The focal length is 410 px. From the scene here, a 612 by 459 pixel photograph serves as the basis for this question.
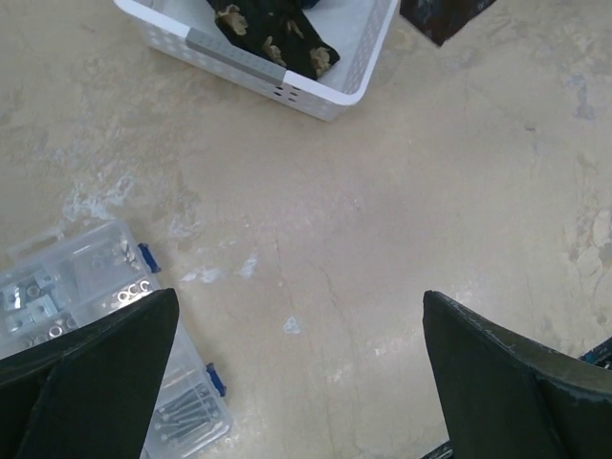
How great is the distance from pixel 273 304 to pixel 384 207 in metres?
0.149

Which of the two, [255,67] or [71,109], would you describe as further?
[71,109]

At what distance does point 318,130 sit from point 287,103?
0.135 feet

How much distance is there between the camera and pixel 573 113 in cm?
46.9

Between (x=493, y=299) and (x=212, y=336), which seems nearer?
(x=212, y=336)

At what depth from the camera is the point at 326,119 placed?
40.9 cm

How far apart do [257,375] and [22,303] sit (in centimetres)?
21.1

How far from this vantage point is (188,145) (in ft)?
1.295

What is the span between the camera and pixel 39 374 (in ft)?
0.253

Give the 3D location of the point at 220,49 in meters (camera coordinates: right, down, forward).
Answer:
(-0.066, -0.139, 0.320)

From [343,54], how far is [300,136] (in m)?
0.097

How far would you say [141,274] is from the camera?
0.361 m

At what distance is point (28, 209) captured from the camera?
368 millimetres

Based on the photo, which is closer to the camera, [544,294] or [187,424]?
[187,424]

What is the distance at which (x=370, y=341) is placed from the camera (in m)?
0.410

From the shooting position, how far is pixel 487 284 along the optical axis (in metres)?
0.435

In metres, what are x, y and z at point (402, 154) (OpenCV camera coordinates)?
(0.101, -0.079, 0.430)

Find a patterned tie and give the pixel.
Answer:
(276, 39)
